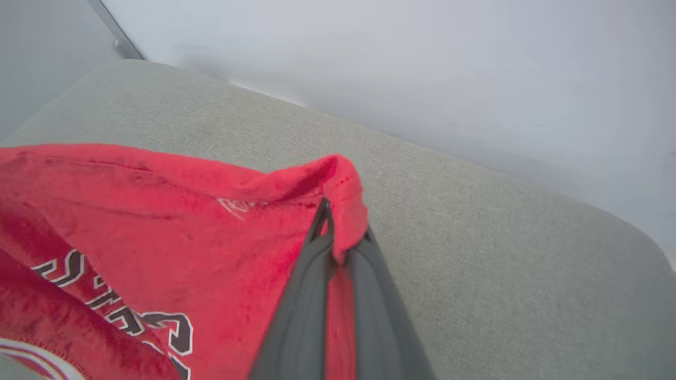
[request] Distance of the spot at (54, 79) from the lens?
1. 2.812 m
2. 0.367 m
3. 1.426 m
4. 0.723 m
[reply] 4
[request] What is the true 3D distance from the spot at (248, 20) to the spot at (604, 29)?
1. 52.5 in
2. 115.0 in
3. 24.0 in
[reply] 3
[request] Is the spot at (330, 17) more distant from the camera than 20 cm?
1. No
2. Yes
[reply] 2
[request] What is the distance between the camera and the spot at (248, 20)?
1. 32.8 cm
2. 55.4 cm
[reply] 2
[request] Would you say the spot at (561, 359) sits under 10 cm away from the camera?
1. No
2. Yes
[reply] 1
